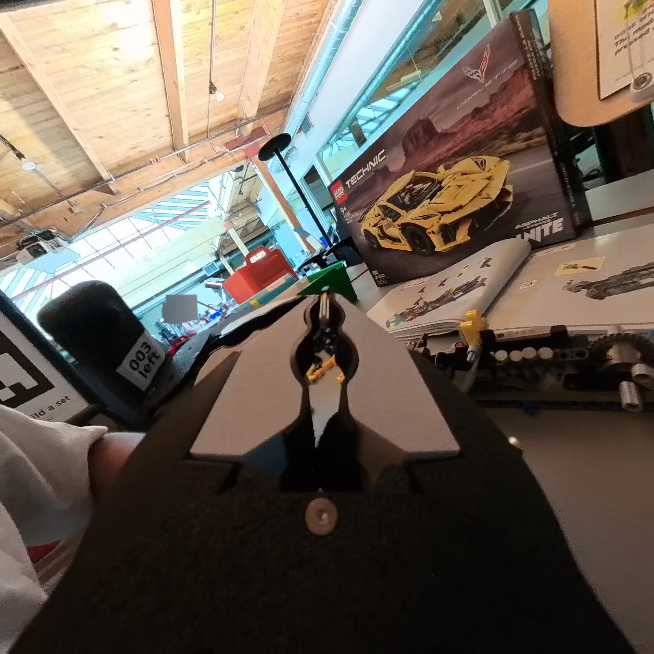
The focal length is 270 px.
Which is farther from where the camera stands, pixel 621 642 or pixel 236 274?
pixel 236 274

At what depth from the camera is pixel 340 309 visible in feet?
0.394

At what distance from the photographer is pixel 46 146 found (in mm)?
3199

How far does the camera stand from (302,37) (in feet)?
13.012

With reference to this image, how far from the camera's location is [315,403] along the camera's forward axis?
0.363 m

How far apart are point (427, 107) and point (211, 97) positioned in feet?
16.641

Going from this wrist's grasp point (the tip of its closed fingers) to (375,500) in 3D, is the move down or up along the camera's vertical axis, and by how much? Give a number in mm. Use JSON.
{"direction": "down", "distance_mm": 48}

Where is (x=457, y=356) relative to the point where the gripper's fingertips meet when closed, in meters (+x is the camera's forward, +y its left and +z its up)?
(0.074, -0.109, -0.039)

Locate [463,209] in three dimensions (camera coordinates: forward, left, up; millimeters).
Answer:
(433, -215, 185)

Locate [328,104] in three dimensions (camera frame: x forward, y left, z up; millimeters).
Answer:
(4645, -26, 3774)

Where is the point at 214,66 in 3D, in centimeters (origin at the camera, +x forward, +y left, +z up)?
(358.3, 147.4, 340.5)

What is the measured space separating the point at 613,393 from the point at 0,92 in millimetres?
4430

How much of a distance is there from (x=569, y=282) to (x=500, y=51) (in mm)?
272

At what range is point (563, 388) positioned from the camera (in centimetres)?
18.5

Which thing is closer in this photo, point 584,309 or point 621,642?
point 621,642

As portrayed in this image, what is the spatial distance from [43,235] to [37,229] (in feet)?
1.053

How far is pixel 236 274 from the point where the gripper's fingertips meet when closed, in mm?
1499

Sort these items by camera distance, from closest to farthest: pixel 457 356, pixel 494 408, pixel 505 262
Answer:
pixel 494 408
pixel 457 356
pixel 505 262

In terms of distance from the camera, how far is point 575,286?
268mm

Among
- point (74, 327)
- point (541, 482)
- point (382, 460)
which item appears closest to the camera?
point (382, 460)

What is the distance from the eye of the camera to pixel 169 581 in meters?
0.042

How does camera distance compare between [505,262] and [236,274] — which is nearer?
[505,262]

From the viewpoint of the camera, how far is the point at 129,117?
3510 mm

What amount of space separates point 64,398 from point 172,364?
1.715 feet

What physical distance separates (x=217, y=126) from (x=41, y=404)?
5.579m

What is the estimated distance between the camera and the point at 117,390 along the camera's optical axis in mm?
200

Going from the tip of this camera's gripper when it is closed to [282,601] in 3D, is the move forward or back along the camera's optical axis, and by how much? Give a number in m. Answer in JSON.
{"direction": "back", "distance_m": 0.112}
